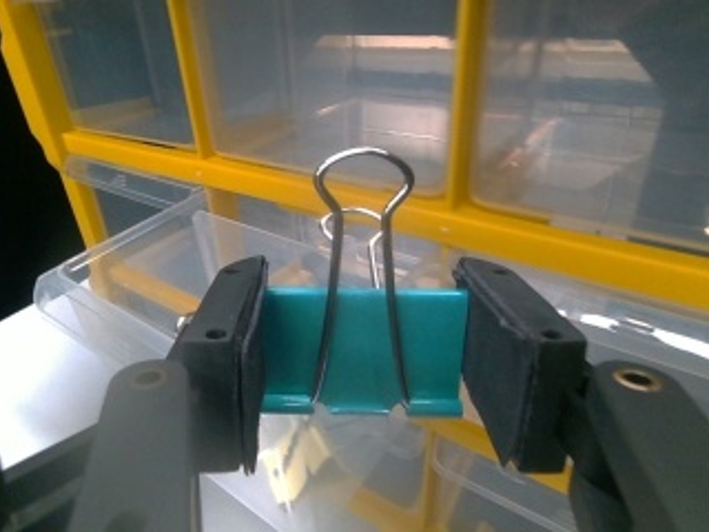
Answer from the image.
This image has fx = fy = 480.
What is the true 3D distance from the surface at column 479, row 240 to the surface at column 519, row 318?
around 8.6 cm

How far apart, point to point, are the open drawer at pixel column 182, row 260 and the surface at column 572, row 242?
around 16.3 cm

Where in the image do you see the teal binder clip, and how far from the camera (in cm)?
column 360, row 351, 9.0 cm

